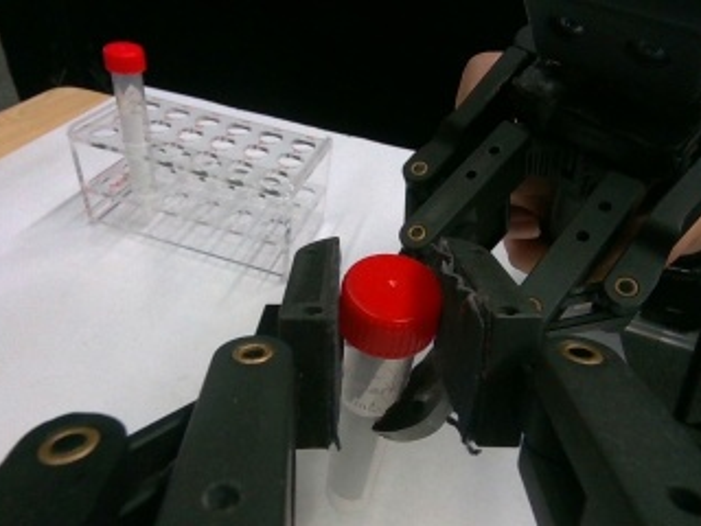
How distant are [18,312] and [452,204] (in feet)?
0.864

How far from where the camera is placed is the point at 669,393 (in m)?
1.167

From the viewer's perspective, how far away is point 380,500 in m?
0.221

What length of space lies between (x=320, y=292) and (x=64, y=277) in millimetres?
281

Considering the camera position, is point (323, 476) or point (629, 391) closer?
point (629, 391)

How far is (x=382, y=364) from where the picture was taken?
107mm

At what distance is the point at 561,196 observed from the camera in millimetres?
160

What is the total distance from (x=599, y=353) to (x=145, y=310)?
0.271 metres

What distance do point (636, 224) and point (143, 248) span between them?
29.8 centimetres

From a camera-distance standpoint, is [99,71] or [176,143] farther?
[99,71]

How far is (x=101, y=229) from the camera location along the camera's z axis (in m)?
0.338

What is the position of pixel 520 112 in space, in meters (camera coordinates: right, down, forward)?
(0.054, -0.048, 0.151)

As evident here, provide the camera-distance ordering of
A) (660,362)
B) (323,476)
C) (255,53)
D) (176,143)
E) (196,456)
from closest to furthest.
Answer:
(196,456) < (323,476) < (176,143) < (255,53) < (660,362)

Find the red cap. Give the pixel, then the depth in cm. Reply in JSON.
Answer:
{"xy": [388, 303], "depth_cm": 10.1}

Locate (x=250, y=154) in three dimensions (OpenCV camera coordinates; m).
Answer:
(-0.066, -0.072, 0.313)

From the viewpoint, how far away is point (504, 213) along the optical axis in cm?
16.3

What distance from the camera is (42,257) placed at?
30.8 cm

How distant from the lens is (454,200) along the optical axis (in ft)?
0.463
